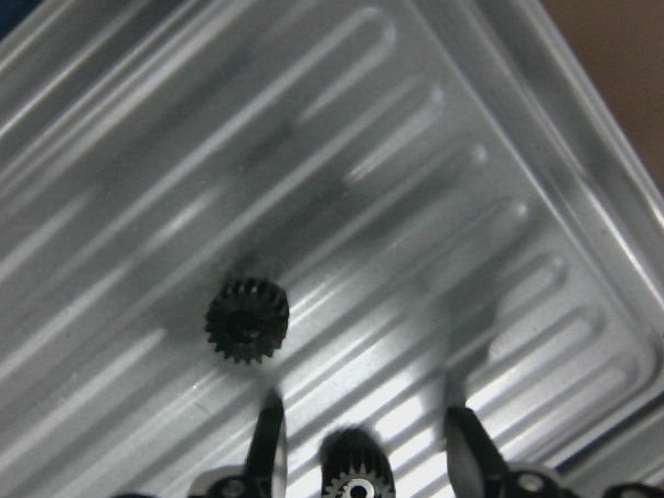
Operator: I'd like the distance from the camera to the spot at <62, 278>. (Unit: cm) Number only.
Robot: 13.5
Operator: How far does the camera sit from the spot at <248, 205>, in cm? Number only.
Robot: 13.3
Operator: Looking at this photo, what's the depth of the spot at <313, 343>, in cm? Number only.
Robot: 14.3
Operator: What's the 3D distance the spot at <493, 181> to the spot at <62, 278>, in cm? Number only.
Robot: 11.7
